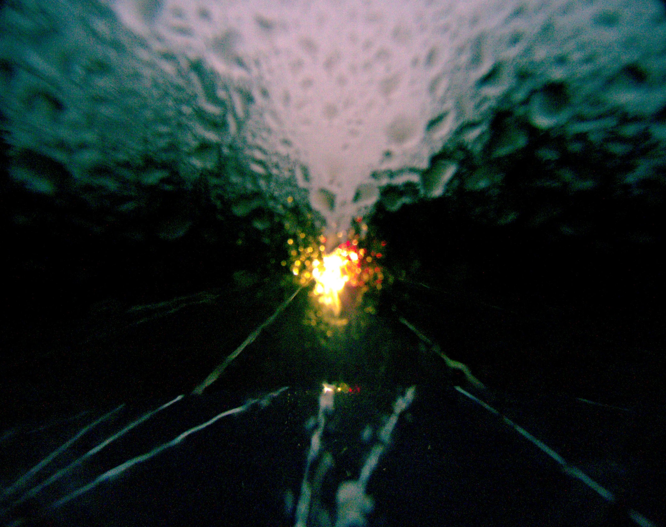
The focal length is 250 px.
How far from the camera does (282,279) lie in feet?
72.3

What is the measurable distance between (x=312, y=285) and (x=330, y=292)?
367cm

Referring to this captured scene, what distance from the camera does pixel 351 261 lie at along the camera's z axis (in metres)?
47.0

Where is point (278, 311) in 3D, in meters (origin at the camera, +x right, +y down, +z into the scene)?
(-1.76, 1.56, 8.08)

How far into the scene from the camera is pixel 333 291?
12.5 metres

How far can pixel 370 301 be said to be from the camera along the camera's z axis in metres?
9.23

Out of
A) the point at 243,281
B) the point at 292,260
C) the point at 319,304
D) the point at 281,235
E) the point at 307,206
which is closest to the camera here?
the point at 319,304

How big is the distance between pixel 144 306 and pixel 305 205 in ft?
119

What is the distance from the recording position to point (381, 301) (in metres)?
9.43

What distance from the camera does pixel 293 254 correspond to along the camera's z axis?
59.8 meters

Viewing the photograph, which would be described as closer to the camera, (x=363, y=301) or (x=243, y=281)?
(x=363, y=301)

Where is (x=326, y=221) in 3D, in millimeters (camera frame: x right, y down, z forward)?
(-2071, -13384, 78680)

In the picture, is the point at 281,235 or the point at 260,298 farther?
the point at 281,235

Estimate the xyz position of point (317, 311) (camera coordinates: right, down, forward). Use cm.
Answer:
(-49, 151, 784)

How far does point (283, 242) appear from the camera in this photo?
46.8 metres

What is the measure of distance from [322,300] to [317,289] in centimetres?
384

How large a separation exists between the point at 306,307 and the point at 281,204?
27.8 meters

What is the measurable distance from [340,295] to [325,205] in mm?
71024

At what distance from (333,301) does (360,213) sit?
181ft

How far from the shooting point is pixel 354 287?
13.8 m

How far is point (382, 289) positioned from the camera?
499 inches

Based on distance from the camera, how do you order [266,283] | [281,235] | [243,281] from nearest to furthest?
[266,283] → [243,281] → [281,235]

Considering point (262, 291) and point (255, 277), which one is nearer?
point (262, 291)
